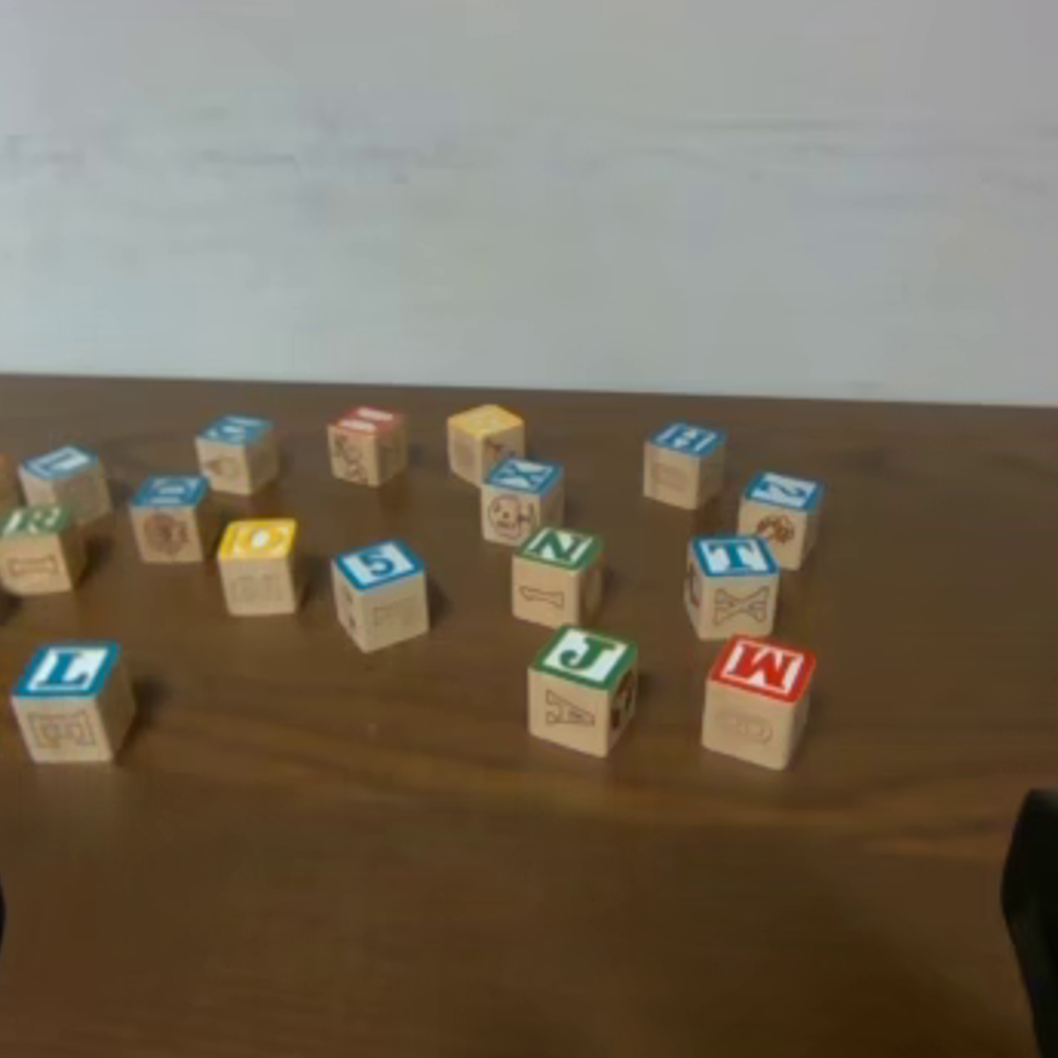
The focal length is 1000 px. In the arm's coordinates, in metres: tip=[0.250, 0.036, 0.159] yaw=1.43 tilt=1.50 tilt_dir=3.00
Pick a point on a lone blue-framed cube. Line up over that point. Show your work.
Lone blue-framed cube: pixel (69, 670)
Where the gripper would land: below the image
Error right in the image ~ -0.154 m
Error up in the image ~ 0.217 m
Image right, in the arm's axes = (cos(yaw), sin(yaw)) = (cos(1.43), sin(1.43)) = (0.140, 0.990)
Image up, in the arm's axes = (-sin(yaw), cos(yaw)) = (-0.990, 0.140)
Move = error right * image right + error up * image up = -0.154 * (0.140, 0.990) + 0.217 * (-0.990, 0.140) = (-0.236, -0.122) m
Goal = tip + move = (0.250, 0.036) + (-0.236, -0.122) = (0.014, -0.086) m
Length of the move = sqrt((-0.236)**2 + (-0.122)**2) = 0.266 m
Lined up before moving (within 0.02 m)? 0.266 >= 0.02, so no
